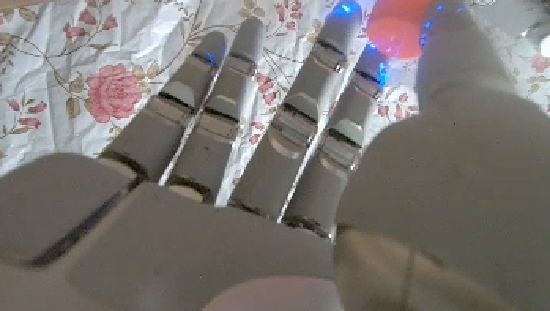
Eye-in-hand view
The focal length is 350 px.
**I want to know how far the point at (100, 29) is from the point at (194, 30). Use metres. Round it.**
0.14 meters

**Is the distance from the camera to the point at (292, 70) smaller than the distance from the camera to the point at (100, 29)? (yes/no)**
No

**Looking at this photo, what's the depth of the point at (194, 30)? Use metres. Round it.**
0.58 meters

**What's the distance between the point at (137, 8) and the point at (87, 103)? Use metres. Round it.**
0.15 meters

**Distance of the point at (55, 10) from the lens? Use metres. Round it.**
0.51 meters

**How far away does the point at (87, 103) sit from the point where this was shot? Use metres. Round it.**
0.53 meters

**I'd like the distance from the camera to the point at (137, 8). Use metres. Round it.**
0.54 meters

